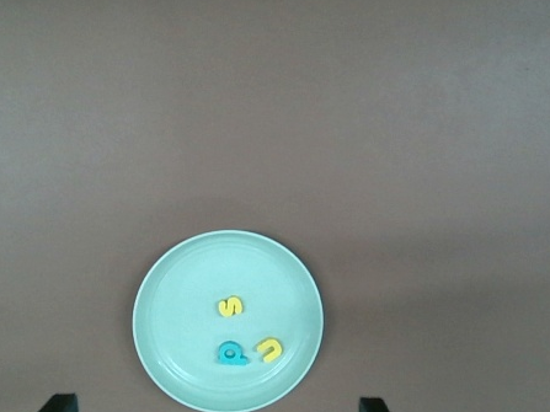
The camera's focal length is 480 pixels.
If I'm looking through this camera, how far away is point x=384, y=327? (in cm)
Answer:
It's about 53.0 centimetres away.
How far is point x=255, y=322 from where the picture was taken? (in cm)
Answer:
Its depth is about 51.2 centimetres.
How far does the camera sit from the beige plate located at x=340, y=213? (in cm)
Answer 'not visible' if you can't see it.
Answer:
not visible
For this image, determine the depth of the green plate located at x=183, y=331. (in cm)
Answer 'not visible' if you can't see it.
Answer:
Roughly 50.5 centimetres.
